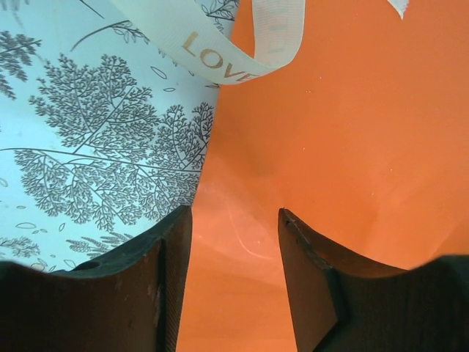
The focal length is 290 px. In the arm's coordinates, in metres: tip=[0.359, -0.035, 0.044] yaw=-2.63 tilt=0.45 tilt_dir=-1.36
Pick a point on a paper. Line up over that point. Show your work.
Paper: pixel (344, 132)
Spot straight below the gripper: (226, 182)
Offset right in the picture ≈ 0.073 m
Offset up in the picture ≈ 0.030 m
Picture right, in the arm's axes = (cos(yaw), sin(yaw)) = (cos(-2.63), sin(-2.63)) = (-0.872, -0.490)
Picture up, in the arm's axes = (-sin(yaw), cos(yaw)) = (0.490, -0.872)
Move = offset right × picture right + offset up × picture up = 0.073 × (-0.872, -0.490) + 0.030 × (0.490, -0.872) = (-0.049, -0.062) m
Target = tip + move = (0.359, -0.035) + (-0.049, -0.062) = (0.310, -0.097) m
Length of the move = √((-0.049)² + (-0.062)²) = 0.079 m
Lined up already (within 0.02 m)? 0.079 ≥ 0.02, so no
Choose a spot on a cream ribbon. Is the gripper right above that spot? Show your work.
Cream ribbon: pixel (213, 58)
Spot straight below the gripper: (226, 182)
Offset right in the picture ≈ -0.008 m
Offset up in the picture ≈ 0.074 m
Picture right, in the arm's axes = (cos(yaw), sin(yaw)) = (cos(-2.63), sin(-2.63)) = (-0.872, -0.490)
Picture up, in the arm's axes = (-sin(yaw), cos(yaw)) = (0.490, -0.872)
Move = offset right × picture right + offset up × picture up = -0.008 × (-0.872, -0.490) + 0.074 × (0.490, -0.872) = (0.043, -0.061) m
Target = tip + move = (0.359, -0.035) + (0.043, -0.061) = (0.402, -0.096) m
Length of the move = √(0.043² + (-0.061)²) = 0.075 m
Lined up (within 0.02 m)? 0.075 ≥ 0.02, so no
